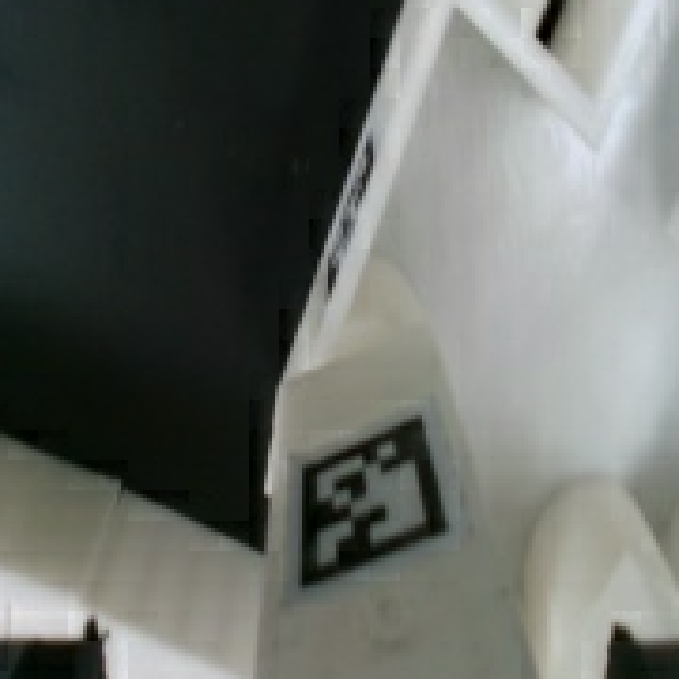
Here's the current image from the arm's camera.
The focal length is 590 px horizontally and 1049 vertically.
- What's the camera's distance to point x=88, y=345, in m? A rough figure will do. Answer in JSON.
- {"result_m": 0.15}
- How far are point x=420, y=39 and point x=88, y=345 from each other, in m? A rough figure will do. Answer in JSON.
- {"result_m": 0.09}
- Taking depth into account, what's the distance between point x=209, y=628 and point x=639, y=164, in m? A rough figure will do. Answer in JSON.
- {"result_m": 0.12}
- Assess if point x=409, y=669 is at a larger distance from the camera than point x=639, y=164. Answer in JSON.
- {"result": false}
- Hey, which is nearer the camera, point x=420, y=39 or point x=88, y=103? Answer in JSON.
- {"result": "point x=420, y=39"}
